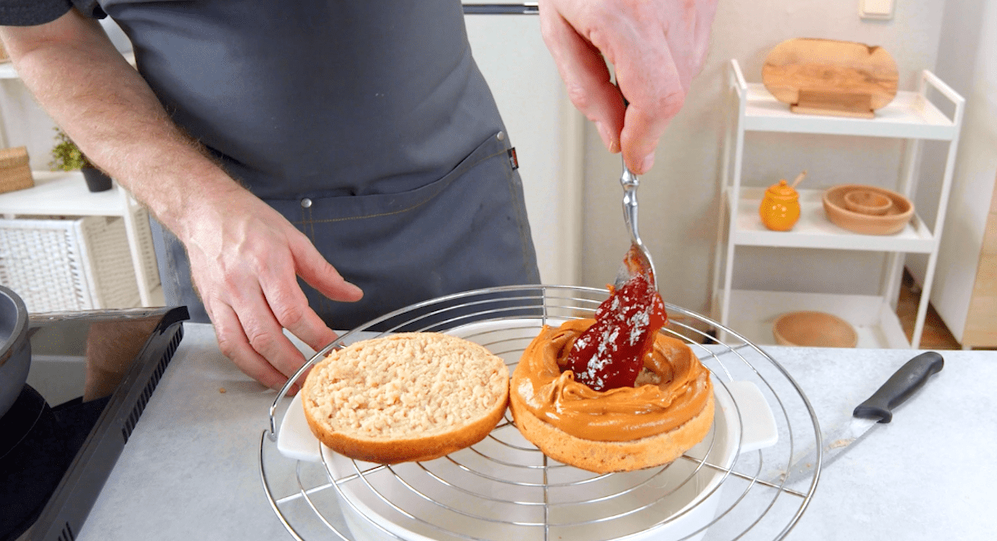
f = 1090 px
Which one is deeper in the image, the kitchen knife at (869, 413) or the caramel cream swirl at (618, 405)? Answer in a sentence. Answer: From the camera's viewpoint, the farther of the caramel cream swirl at (618, 405) and the kitchen knife at (869, 413) is the kitchen knife.
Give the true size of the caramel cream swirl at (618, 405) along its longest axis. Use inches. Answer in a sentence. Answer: End to end, the caramel cream swirl at (618, 405) spans about 4.6 in.
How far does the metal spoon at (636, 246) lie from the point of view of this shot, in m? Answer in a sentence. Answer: The depth of the metal spoon at (636, 246) is 0.742 m.
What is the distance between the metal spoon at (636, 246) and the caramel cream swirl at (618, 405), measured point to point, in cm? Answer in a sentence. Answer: The straight-line distance between the metal spoon at (636, 246) and the caramel cream swirl at (618, 405) is 13.7 cm.
